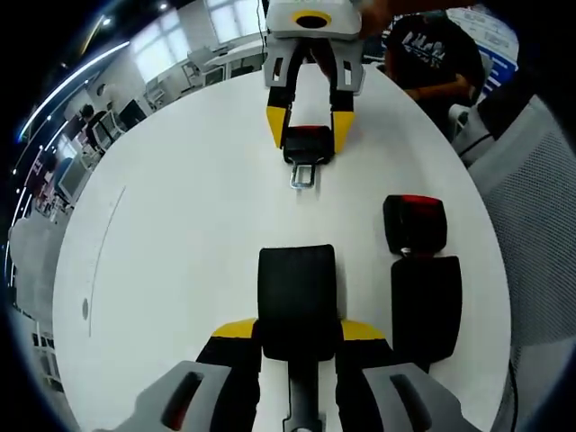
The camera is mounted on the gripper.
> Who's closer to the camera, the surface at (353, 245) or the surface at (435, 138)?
The surface at (353, 245).
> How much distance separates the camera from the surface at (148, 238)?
0.175 m.
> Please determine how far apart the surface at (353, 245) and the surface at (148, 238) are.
0.222 m.
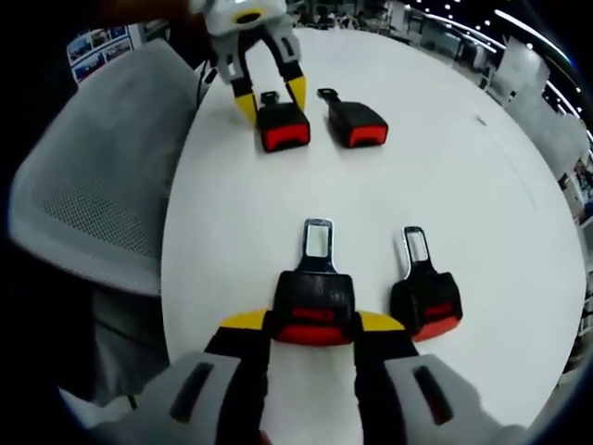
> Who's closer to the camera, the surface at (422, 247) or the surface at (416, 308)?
The surface at (416, 308).
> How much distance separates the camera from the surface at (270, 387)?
0.101 m.
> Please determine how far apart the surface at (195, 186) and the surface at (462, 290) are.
0.276 m.
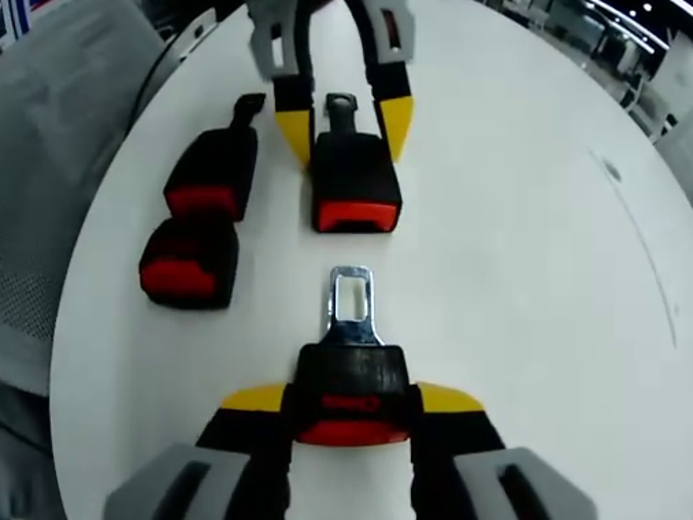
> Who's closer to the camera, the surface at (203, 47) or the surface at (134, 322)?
The surface at (134, 322).
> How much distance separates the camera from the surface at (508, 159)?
0.236 m.
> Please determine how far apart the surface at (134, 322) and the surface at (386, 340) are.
0.146 m.
